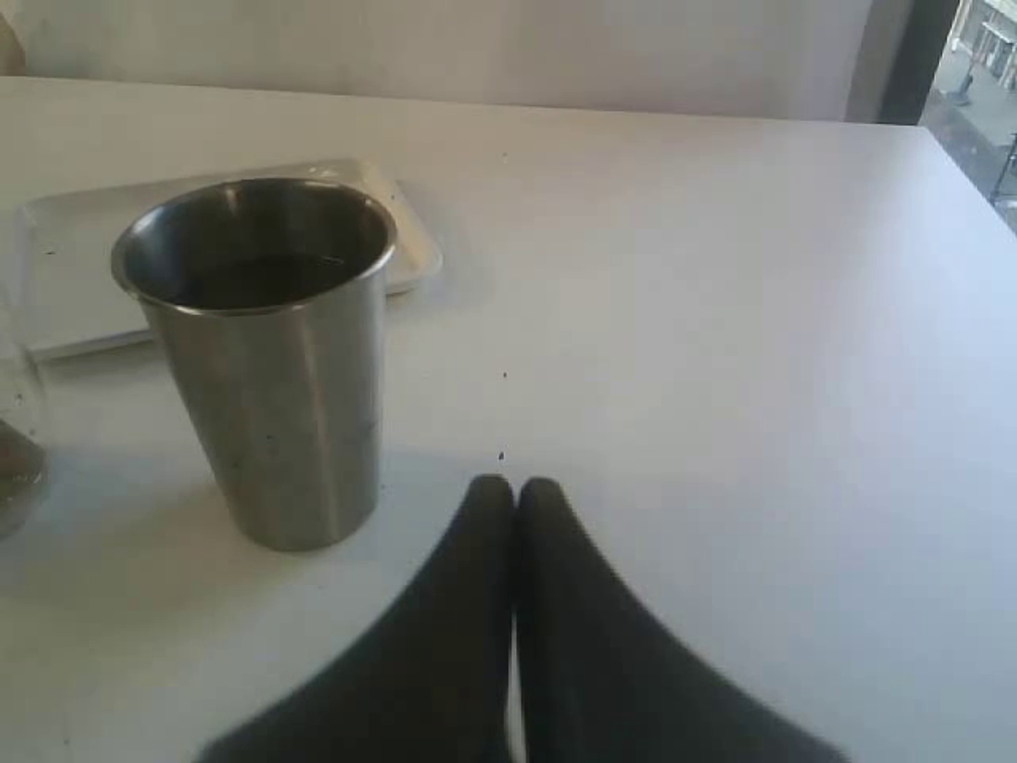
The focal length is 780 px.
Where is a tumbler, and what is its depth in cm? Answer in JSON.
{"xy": [262, 358], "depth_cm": 23.5}
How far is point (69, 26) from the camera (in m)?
0.713
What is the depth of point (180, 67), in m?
0.726
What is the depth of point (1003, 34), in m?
2.494
